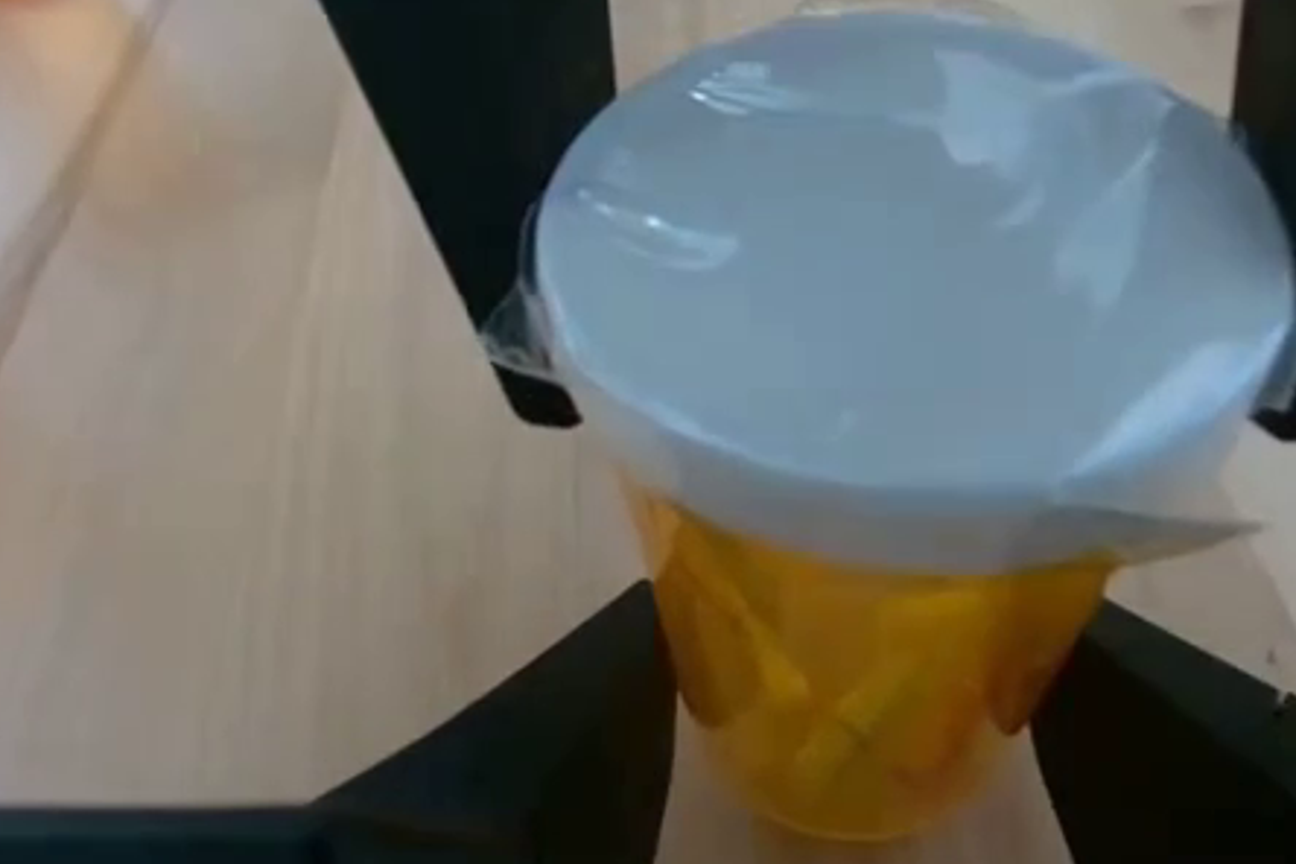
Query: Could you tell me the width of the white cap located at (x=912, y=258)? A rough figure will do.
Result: 43 millimetres.
